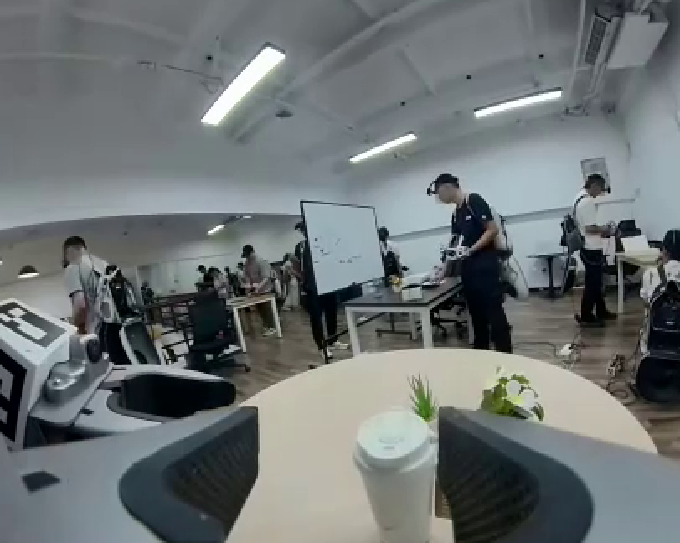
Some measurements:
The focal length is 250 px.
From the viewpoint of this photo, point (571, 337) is 1.98 meters away.
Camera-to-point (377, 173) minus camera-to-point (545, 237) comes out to 1.42 meters.
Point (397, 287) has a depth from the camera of 2.12 meters.
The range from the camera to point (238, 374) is 2.65 meters.
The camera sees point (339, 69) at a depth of 2.48 meters.
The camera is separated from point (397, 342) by 2.87 meters.
